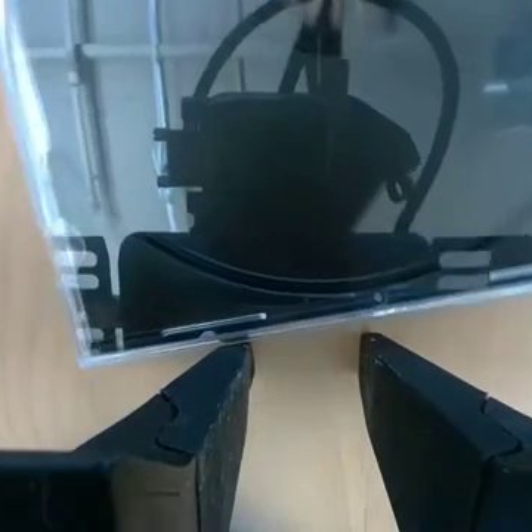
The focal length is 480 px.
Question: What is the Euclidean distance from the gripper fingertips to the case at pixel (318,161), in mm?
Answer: 43

